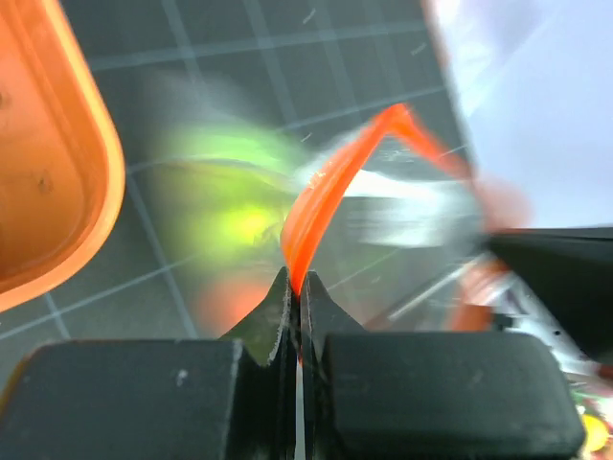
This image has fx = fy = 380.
which of point (539, 351) and point (126, 337) does the camera see from farther away
Point (126, 337).

How far is point (539, 351) away from point (126, 337)?
406 mm.

What's the difference between how far point (540, 146) is and how far point (295, 172) is from the camera?
157 mm.

What's the camera depth reading for point (33, 53)?
339 mm.

How far back from the lens is point (138, 17)?
400 mm.

how far is it point (295, 172) to point (33, 53)
292 mm.

Estimate the real-world distance between point (540, 146) and point (138, 17).
642 mm.

